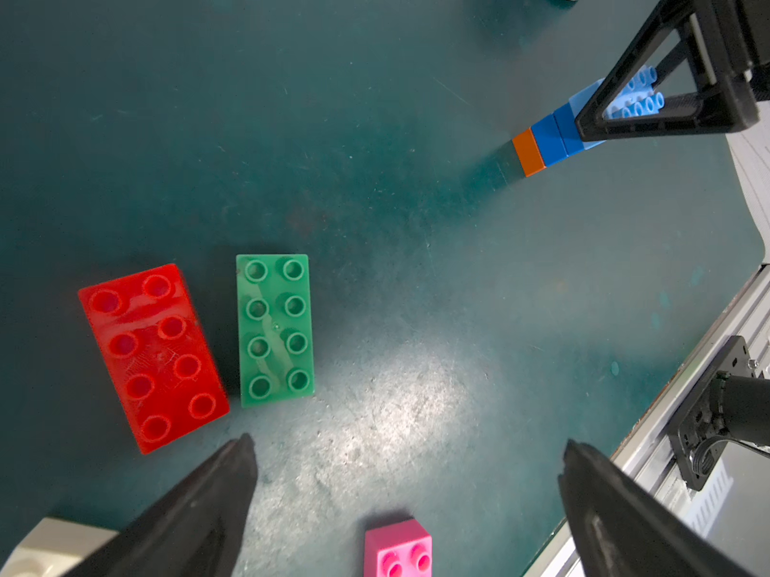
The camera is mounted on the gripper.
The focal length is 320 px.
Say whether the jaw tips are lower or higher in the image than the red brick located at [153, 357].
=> Lower
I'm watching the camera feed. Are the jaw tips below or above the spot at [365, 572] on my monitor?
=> Above
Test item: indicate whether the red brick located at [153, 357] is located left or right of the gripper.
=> Left
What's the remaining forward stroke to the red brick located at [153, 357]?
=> 4 centimetres
